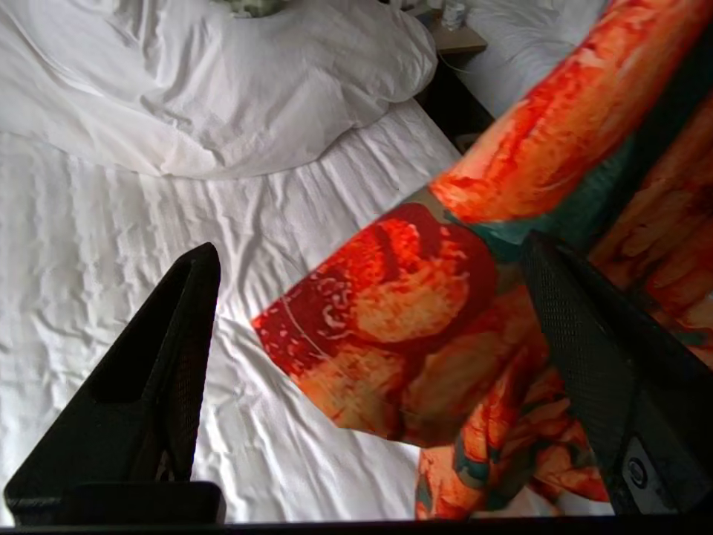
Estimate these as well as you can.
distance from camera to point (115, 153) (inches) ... 35.7
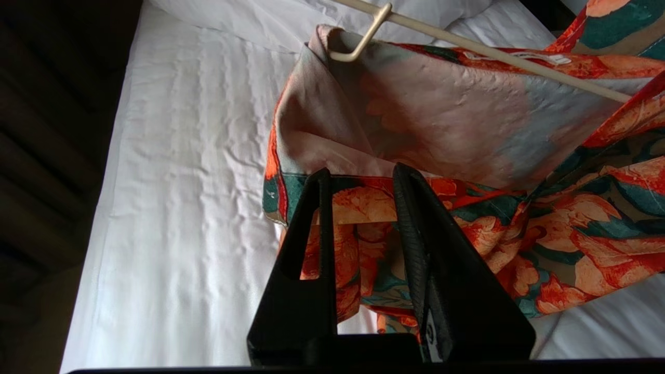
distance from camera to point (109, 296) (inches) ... 21.8
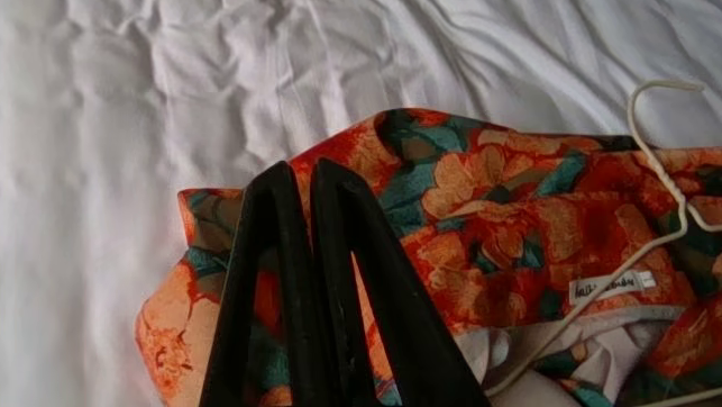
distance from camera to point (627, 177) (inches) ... 20.9
